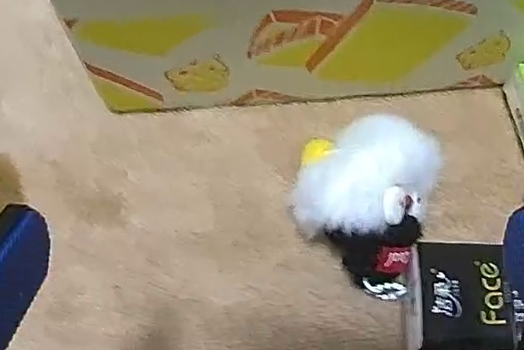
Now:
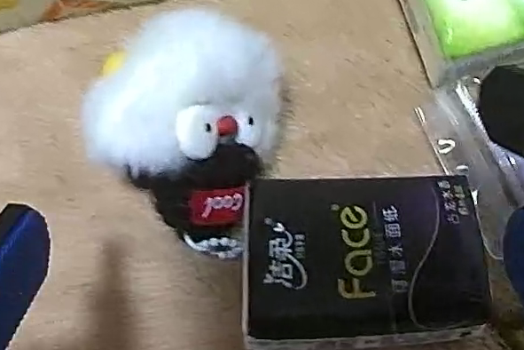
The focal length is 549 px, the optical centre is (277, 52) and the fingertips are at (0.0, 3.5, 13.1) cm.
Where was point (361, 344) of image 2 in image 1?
out of view
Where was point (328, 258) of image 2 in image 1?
[474, 297]
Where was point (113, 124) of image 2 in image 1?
[338, 196]
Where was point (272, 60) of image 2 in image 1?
[438, 157]
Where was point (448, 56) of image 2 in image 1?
out of view
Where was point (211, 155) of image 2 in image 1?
[400, 222]
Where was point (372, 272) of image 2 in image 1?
[503, 307]
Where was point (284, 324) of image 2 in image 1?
[443, 343]
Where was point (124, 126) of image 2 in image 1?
[347, 198]
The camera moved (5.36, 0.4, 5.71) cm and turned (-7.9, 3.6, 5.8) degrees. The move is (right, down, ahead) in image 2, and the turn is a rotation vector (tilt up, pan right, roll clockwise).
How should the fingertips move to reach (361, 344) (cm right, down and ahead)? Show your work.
Same point in image 1: out of view, so can't triangulate
Depth by eye ≈ 12.9 cm
Right of the camera ≈ 2.2 cm
Down from the camera ≈ 7.7 cm
Offset = (right, down, depth) - fingertips = (2.2, 7.7, 12.9) - (0.0, 3.5, 13.1) = (2.2, 4.2, -0.2) cm
Would the fingertips close on that exact spot? no
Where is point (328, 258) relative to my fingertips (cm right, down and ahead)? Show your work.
Same point in image 1: (474, 297)
Lens distortion: too large to triangulate
Depth by eye ≈ 13.1 cm
Right of the camera ≈ 1.3 cm
Down from the camera ≈ 5.2 cm
Offset = (right, down, depth) - fingertips = (1.3, 5.2, 13.1) - (0.0, 3.5, 13.1) = (1.3, 1.7, 0.0) cm
Would the fingertips close on that exact spot? maybe
